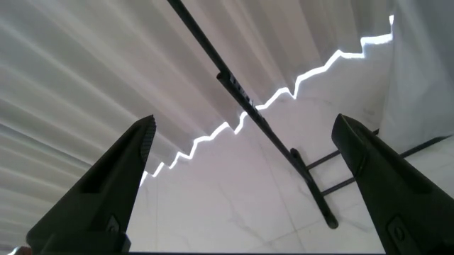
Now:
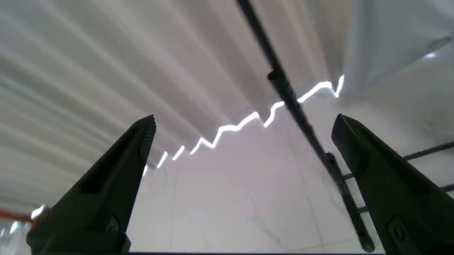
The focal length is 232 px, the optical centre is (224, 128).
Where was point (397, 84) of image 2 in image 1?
[342, 83]
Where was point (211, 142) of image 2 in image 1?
[188, 154]
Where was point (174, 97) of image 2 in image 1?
[148, 114]
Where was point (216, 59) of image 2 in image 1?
[183, 76]
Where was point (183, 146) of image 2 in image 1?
[162, 162]
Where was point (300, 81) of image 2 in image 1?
[261, 89]
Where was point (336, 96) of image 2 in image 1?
[295, 99]
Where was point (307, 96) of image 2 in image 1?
[270, 102]
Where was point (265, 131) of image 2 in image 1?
[236, 138]
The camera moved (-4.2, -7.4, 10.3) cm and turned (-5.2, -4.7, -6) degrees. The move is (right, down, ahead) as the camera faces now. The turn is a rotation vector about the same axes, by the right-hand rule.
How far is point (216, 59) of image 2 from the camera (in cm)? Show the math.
Same point in image 1: (183, 76)
Lens distortion: small
Without the rotation = (183, 76) rotated by (5.2, 4.7, 6) degrees = (208, 51)
Parallax in x = 208 - 216 = -8 px, too small to triangulate
Depth ≈ 109.5 cm
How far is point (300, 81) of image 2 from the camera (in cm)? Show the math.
Same point in image 1: (261, 89)
Lens distortion: small
Without the rotation = (261, 89) rotated by (5.2, 4.7, 6) degrees = (287, 71)
Parallax in x = 287 - 300 = -13 px
Pixels from centre = 287 - 224 = 63 px
Depth = (focal length · move right - pixels from centre · move ahead) / parallax = (232 · (-4.2) - 63 · 10.3) / (-13) = (-974.4 - 648.9) / (-13) = -1623.3 / (-13) = 124.9 cm
